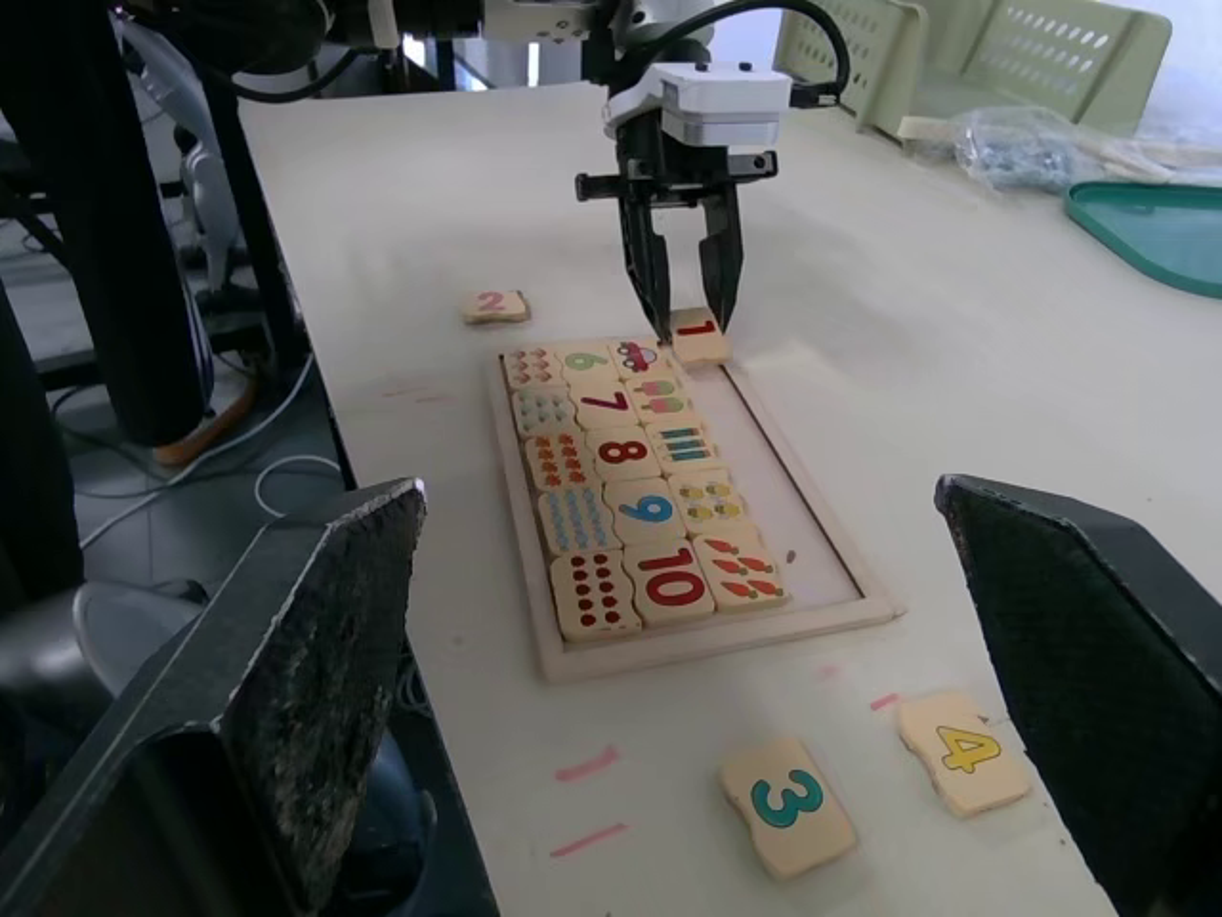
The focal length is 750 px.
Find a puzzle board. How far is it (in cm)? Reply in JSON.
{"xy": [829, 587], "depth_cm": 28.0}
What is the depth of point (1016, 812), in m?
0.218
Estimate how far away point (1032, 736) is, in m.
0.083
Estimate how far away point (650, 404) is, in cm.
35.4
